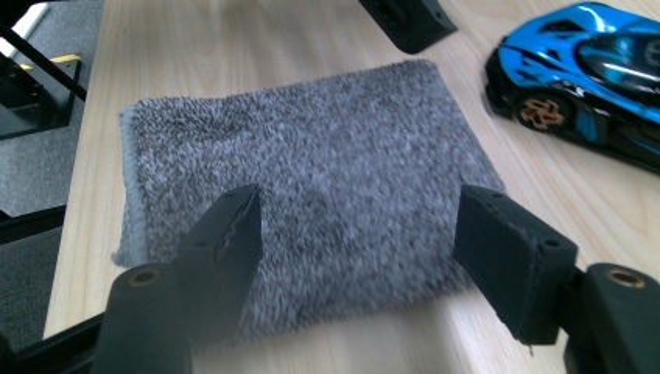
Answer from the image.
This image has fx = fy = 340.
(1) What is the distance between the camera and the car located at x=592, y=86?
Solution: 13.9 cm
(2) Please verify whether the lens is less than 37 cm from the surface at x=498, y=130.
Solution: yes
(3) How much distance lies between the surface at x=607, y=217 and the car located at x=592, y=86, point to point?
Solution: 5.4 cm
